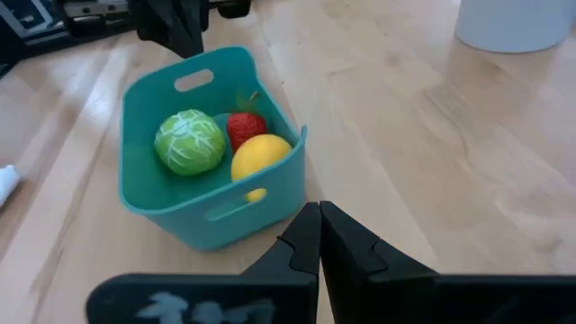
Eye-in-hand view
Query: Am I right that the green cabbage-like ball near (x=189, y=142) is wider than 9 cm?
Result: nope
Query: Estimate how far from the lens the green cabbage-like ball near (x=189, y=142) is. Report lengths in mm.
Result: 201
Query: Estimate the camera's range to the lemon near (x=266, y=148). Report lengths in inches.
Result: 7.0
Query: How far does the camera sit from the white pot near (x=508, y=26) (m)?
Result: 0.254
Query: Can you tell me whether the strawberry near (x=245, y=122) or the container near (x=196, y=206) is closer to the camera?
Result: container
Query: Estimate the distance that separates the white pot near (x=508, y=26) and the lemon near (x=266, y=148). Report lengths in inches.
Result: 9.7
